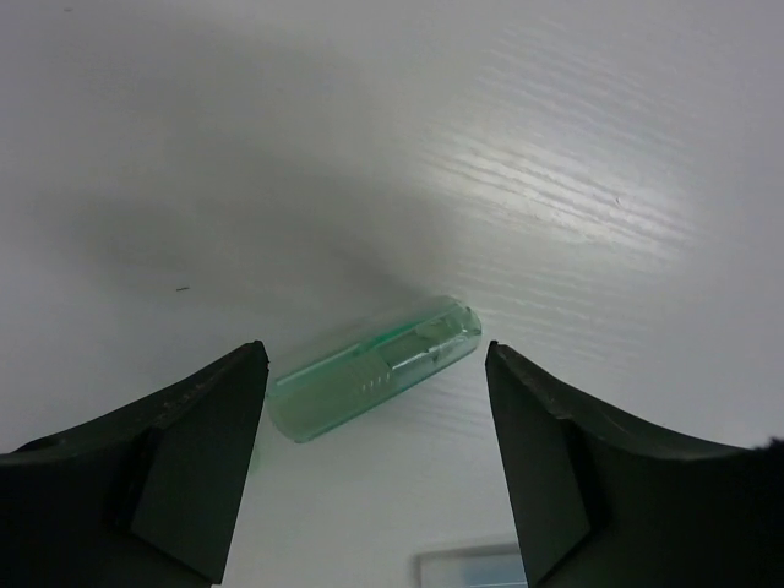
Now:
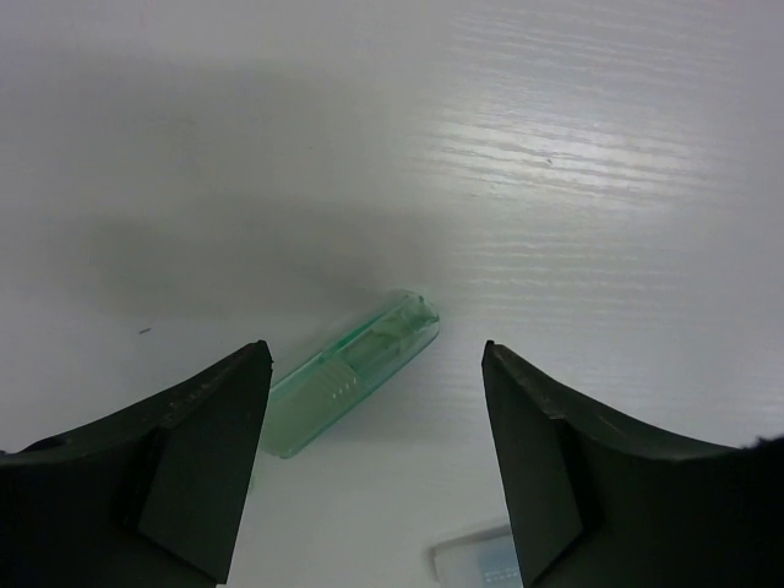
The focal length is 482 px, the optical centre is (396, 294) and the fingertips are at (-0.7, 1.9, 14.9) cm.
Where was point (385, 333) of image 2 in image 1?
[426, 337]
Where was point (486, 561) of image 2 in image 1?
[472, 577]
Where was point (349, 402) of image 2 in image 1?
[379, 396]
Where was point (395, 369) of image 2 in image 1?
[431, 372]
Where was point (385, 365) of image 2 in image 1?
[420, 366]
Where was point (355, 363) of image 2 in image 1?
[391, 359]
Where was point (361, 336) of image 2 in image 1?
[402, 335]
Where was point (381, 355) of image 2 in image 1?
[418, 357]
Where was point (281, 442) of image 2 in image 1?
[299, 426]
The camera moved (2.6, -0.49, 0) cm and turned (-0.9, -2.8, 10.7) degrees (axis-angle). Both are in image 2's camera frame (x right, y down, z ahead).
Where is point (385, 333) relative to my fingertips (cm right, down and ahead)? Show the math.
Same point in image 1: (426, 337)
Lens distortion: small
Corrected for the turn = (426, 337) rotated by (0.9, 2.8, -10.7) degrees = (456, 321)
Disparity in x = 456 - 385 = 71 px
Pixels from centre = 456 - 396 = 60 px
Depth = (focal length · move right - pixels from centre · move ahead) / disparity = (482 · 2.6 - 60 · 0) / 71 = (1253.2 - 0) / 71 = 1253.2 / 71 = 17.7 cm
Right of the camera = (x - centre x) · depth / focal length = (385 - 396) · 17.7 / 482 = -0.4 cm
Down from the camera = (y - centre y) · depth / focal length = (333 - 294) · 17.7 / 482 = 1.4 cm
From the fingertips = (right, down, depth) - fingertips = (-0.4, 1.4, 17.7) - (-0.7, 1.9, 14.9) = (0.3, -0.5, 2.8) cm
Between the fingers? no
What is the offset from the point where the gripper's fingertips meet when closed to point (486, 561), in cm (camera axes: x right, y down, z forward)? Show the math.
Same point in image 1: (472, 577)
Lens distortion: small
Corrected for the turn = (472, 577) rotated by (0.9, 2.8, -10.7) degrees = (546, 549)
Disparity in x = 546 - 486 = 60 px
Pixels from centre = 546 - 396 = 150 px
Depth = (focal length · move right - pixels from centre · move ahead) / disparity = (482 · 2.6 - 150 · 0) / 60 = (1253.2 - 0) / 60 = 1253.2 / 60 = 20.9 cm
Right of the camera ≈ 3.9 cm
Down from the camera ≈ 11.8 cm
From the fingertips = (right, down, depth) - fingertips = (3.9, 11.8, 20.9) - (-0.7, 1.9, 14.9) = (4.6, 9.9, 6.0) cm
Between the fingers? no
